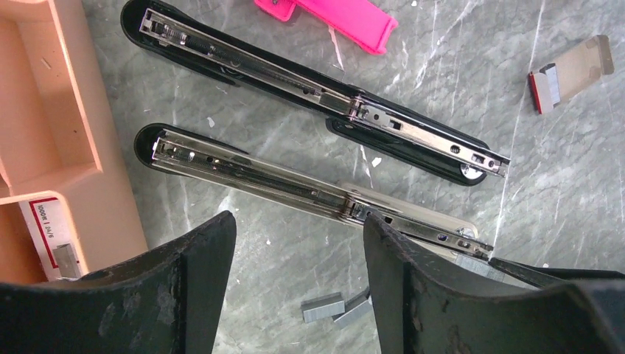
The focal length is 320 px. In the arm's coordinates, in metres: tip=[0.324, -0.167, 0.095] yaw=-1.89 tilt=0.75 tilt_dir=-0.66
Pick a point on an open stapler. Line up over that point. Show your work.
Open stapler: at (295, 185)
Where the gripper would land: (272, 186)
Offset right in the picture ≈ 0.016 m
Offset up in the picture ≈ 0.000 m
Picture right, in the arm's axes = (cos(yaw), sin(yaw)) = (cos(-1.89), sin(-1.89)) = (-0.314, -0.949)
Picture up, in the arm's axes = (-sin(yaw), cos(yaw)) = (0.949, -0.314)
Move = offset right × picture right + offset up × picture up = 0.016 × (-0.314, -0.949) + 0.000 × (0.949, -0.314) = (-0.005, -0.015) m
Target = tip + move = (0.324, -0.167) + (-0.005, -0.015) = (0.319, -0.182) m
Distance to move = √((-0.005)² + (-0.015)²) = 0.016 m
Lined up before moving (within 0.02 m)? 0.016 < 0.02, so yes
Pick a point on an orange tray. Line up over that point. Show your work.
Orange tray: at (51, 133)
Where the gripper would land: (272, 186)
Offset right in the picture ≈ -0.125 m
Offset up in the picture ≈ 0.037 m
Picture right, in the arm's axes = (cos(yaw), sin(yaw)) = (cos(-1.89), sin(-1.89)) = (-0.314, -0.949)
Picture up, in the arm's axes = (-sin(yaw), cos(yaw)) = (0.949, -0.314)
Move = offset right × picture right + offset up × picture up = -0.125 × (-0.314, -0.949) + 0.037 × (0.949, -0.314) = (0.074, 0.107) m
Target = tip + move = (0.324, -0.167) + (0.074, 0.107) = (0.398, -0.060) m
Distance to move = √(0.074² + 0.107²) = 0.130 m
Lined up before moving (within 0.02 m)? 0.130 ≥ 0.02, so no
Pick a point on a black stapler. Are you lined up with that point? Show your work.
Black stapler: at (317, 91)
Where the gripper would land: (272, 186)
Offset right in the picture ≈ 0.029 m
Offset up in the picture ≈ 0.062 m
Picture right, in the arm's axes = (cos(yaw), sin(yaw)) = (cos(-1.89), sin(-1.89)) = (-0.314, -0.949)
Picture up, in the arm's axes = (-sin(yaw), cos(yaw)) = (0.949, -0.314)
Move = offset right × picture right + offset up × picture up = 0.029 × (-0.314, -0.949) + 0.062 × (0.949, -0.314) = (0.050, -0.047) m
Target = tip + move = (0.324, -0.167) + (0.050, -0.047) = (0.374, -0.214) m
Distance to move = √(0.050² + (-0.047)²) = 0.069 m
Lined up (within 0.02 m)? 0.069 ≥ 0.02, so no
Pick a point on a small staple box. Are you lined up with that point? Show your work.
Small staple box: at (571, 70)
Where the gripper would land: (272, 186)
Offset right in the picture ≈ 0.283 m
Offset up in the picture ≈ 0.091 m
Picture right, in the arm's axes = (cos(yaw), sin(yaw)) = (cos(-1.89), sin(-1.89)) = (-0.314, -0.949)
Picture up, in the arm's axes = (-sin(yaw), cos(yaw)) = (0.949, -0.314)
Move = offset right × picture right + offset up × picture up = 0.283 × (-0.314, -0.949) + 0.091 × (0.949, -0.314) = (-0.003, -0.297) m
Target = tip + move = (0.324, -0.167) + (-0.003, -0.297) = (0.321, -0.464) m
Distance to move = √((-0.003)² + (-0.297)²) = 0.297 m
Lined up (within 0.02 m)? 0.297 ≥ 0.02, so no
